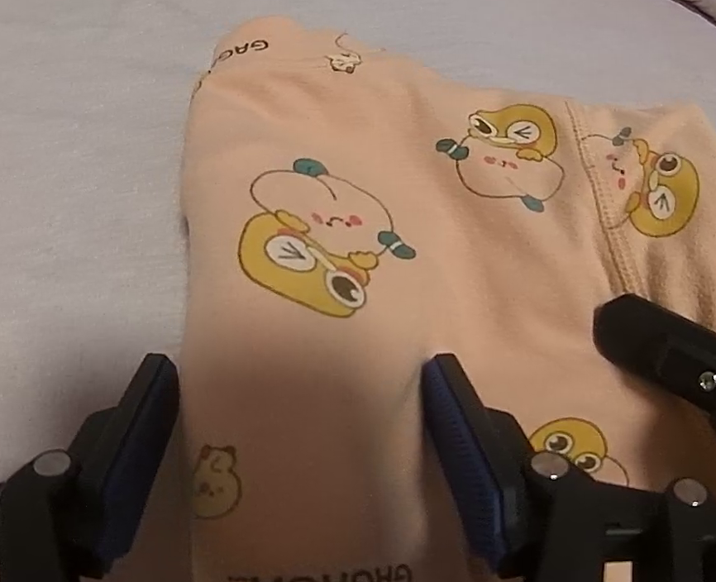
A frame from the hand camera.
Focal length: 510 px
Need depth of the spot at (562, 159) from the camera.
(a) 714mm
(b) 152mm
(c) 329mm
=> b
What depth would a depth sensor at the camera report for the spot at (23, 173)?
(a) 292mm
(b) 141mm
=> b
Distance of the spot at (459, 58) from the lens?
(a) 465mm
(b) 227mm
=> b
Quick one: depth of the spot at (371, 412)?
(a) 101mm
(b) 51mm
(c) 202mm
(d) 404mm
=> a
